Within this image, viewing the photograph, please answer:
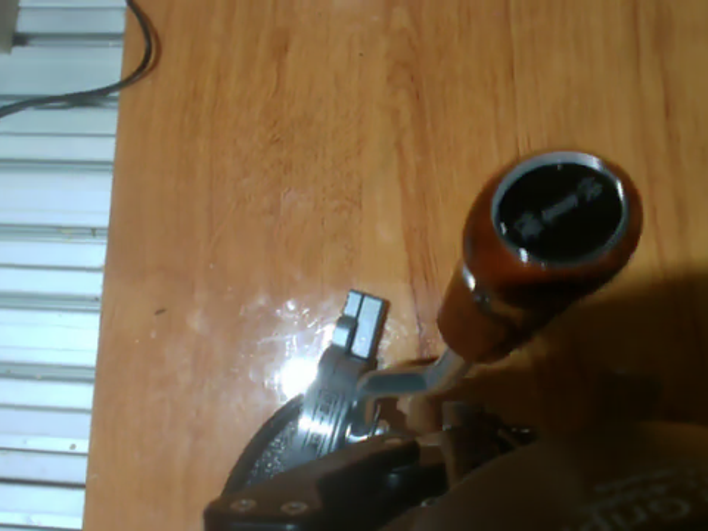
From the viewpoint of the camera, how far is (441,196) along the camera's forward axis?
1.390 feet

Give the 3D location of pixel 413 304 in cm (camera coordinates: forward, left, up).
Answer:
(41.6, -3.7, -2.4)

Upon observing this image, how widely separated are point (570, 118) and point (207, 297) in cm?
25.7

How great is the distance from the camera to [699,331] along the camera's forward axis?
1.321 feet

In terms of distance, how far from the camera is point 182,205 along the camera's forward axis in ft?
1.427

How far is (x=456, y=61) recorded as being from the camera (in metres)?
0.435

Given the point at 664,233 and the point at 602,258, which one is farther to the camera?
the point at 664,233

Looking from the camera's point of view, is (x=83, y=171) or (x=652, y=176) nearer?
(x=652, y=176)

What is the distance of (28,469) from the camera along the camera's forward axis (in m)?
0.422

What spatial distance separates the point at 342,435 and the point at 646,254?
0.221 meters

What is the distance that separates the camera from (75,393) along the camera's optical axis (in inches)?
16.77

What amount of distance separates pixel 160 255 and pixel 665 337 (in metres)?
0.319

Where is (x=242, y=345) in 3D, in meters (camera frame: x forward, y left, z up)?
(0.420, 0.070, -0.051)

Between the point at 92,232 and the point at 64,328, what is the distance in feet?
0.211

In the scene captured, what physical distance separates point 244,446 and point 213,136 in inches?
7.87

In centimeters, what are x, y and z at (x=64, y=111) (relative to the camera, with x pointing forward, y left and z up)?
(45.2, 19.5, 10.4)

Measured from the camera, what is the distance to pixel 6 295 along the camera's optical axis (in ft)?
1.435

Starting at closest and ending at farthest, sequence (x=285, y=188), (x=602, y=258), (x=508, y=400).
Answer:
(x=602, y=258) → (x=508, y=400) → (x=285, y=188)

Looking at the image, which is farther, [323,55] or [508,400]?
[323,55]

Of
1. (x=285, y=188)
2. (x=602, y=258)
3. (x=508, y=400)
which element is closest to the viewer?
(x=602, y=258)

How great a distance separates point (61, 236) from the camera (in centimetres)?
44.0

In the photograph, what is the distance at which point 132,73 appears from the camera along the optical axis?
449mm

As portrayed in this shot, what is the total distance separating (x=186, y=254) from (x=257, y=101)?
11.1 centimetres
